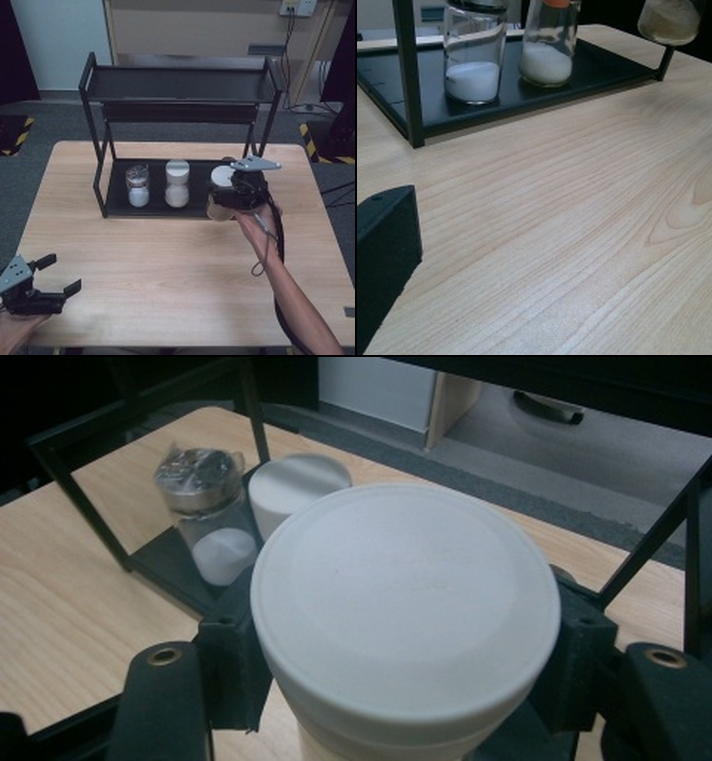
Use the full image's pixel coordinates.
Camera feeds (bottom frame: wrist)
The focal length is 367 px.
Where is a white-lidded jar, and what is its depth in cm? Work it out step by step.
Pixel: (403, 609)
Edge pixels: (256, 621), (560, 621)
Size in pixels = 560 - 256 = 304 px
Actual size ≈ 5.8 cm
Distance = focal length · actual size / size in pixels = 367 · 5.8 / 304 = 7.0 cm
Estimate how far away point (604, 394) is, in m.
0.144
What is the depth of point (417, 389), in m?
1.605
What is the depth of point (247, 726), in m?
0.078
